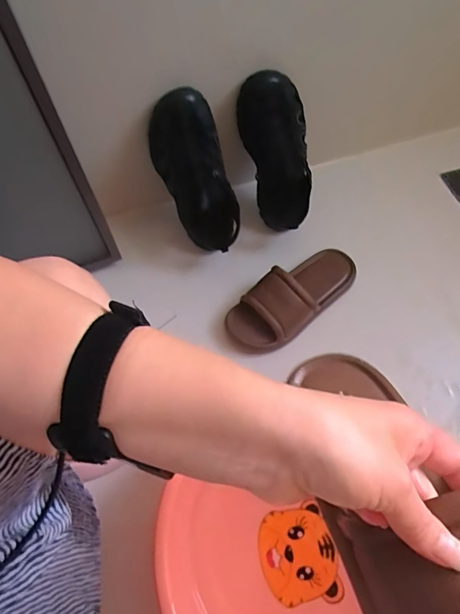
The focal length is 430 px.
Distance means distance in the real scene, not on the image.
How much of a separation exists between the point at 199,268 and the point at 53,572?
1.819 ft

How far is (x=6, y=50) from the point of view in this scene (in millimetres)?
582

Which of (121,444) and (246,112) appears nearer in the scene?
(121,444)

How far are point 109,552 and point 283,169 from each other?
0.687m

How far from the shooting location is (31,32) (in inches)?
21.27

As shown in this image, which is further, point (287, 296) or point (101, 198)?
point (101, 198)

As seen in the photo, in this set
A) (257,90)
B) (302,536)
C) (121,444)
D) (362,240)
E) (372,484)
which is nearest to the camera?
(372,484)

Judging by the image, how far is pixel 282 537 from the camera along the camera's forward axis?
0.637 m

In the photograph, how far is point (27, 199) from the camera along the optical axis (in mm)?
912

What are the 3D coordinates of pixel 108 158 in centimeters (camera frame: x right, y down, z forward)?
(-23.6, -29.0, 82.9)

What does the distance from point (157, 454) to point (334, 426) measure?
0.088 meters

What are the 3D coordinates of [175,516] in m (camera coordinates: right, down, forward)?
(-0.067, 0.259, 0.552)

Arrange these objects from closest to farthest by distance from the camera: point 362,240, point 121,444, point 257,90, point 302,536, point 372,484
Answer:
point 372,484
point 121,444
point 302,536
point 257,90
point 362,240

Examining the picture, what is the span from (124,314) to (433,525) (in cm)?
18.9

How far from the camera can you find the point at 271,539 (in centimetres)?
63.7

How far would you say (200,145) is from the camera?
66.7 cm

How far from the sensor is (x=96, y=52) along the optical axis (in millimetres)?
572

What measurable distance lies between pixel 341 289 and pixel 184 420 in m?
0.658

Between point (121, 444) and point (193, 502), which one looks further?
point (193, 502)

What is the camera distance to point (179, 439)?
0.692ft

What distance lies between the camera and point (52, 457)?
332 millimetres

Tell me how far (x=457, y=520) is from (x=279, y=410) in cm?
11.5

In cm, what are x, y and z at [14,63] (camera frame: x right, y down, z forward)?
(-30.9, -35.0, 60.5)
